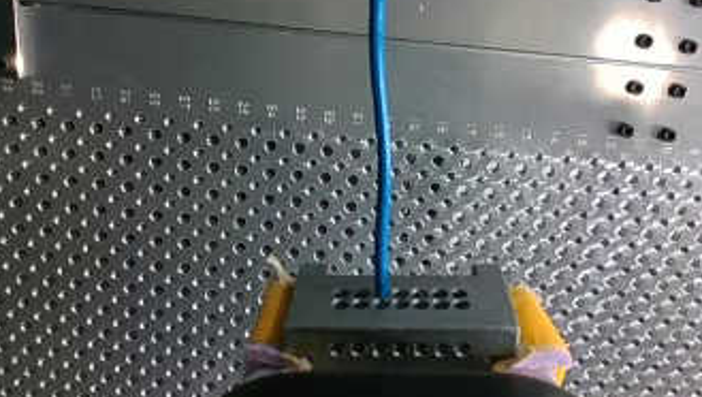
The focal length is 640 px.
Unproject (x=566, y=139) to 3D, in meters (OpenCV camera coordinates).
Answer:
(0.152, -0.041, 0.444)

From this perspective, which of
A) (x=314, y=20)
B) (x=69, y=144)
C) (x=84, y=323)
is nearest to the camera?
(x=314, y=20)

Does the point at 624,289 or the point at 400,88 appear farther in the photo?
the point at 624,289

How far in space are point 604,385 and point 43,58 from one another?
478mm

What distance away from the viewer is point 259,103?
1.472ft

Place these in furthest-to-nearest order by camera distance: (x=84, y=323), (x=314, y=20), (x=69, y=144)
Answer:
(x=84, y=323) → (x=69, y=144) → (x=314, y=20)

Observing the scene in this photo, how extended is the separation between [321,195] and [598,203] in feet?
0.666

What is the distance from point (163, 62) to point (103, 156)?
0.083m

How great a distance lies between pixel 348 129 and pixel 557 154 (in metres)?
0.149

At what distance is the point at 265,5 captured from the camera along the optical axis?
16.88 inches

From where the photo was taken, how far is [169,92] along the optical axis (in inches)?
17.71

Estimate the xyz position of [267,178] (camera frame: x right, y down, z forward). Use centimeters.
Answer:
(-5.9, -1.4, 46.4)

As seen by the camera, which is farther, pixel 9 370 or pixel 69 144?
pixel 9 370

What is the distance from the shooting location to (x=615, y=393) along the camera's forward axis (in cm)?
50.3

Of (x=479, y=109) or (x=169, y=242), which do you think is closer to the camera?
(x=479, y=109)

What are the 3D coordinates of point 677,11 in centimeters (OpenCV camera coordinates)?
(21.5, -12.3, 41.4)

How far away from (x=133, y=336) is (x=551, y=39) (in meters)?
0.380

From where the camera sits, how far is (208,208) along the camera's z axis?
473mm

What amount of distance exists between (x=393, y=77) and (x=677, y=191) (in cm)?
22.0

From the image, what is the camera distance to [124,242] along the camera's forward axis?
48.5 cm

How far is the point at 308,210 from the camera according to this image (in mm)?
470

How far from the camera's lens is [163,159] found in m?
0.464

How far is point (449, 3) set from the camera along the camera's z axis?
0.421 meters
